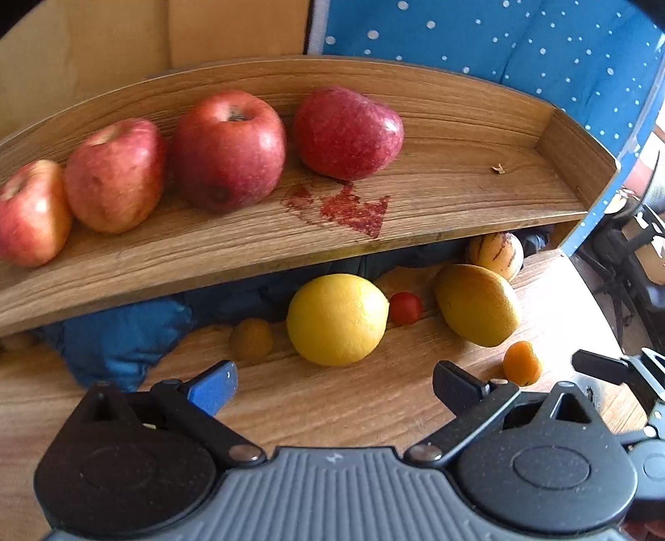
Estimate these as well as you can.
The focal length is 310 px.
depth at the big round yellow citrus fruit at pixel (338, 319) ... 6.6 in
depth of the wooden tabletop at pixel (341, 411) ... 7.1 in
the spot at (385, 253) z-depth ... 8.2 in
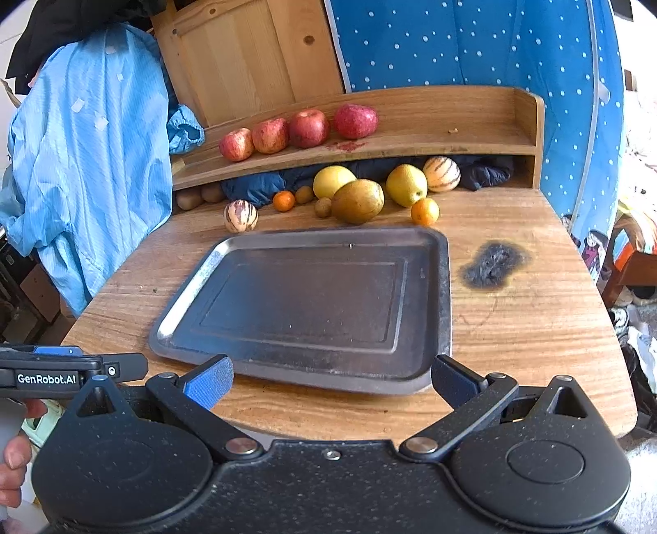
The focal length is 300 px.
depth at the mixed fruits at pixel (357, 200) ... 13.8 in
depth of the empty steel tray at pixel (442, 287) ... 10.1 in
the spot at (505, 262) z-depth ... 11.0 in
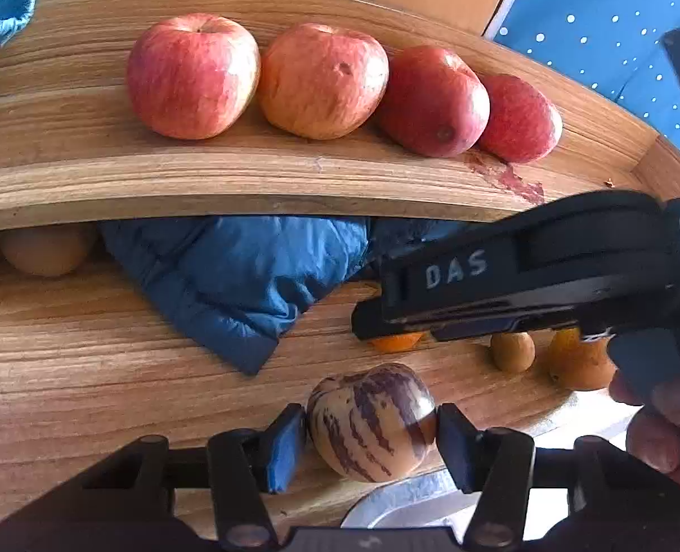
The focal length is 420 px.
depth at the striped pepino melon at pixel (371, 421) ... 4.9 in
depth of the spot at (254, 211) ... 6.9 in
the spot at (164, 399) z-depth ... 6.4 in
